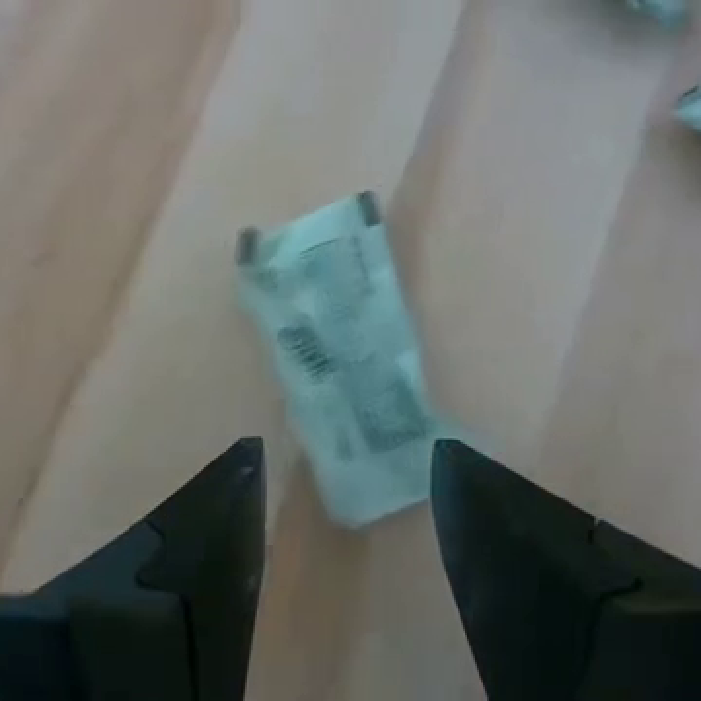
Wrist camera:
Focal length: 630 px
Question: Current distance from fingertips to the green-and-white packet at (320,289)?
Answer: 3.7 cm

